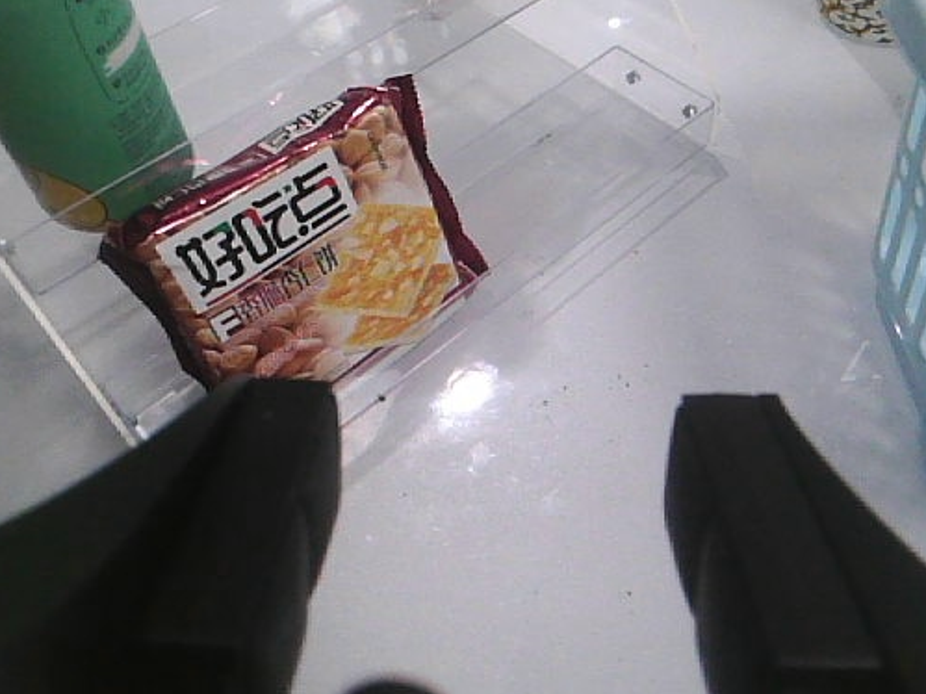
Query: Nearer to camera: the red snack pack, or the green bottle?
Result: Pretty sure it's the green bottle.
Query: Do you know how wide the red snack pack is, in cm?
Result: It measures about 13.6 centimeters.
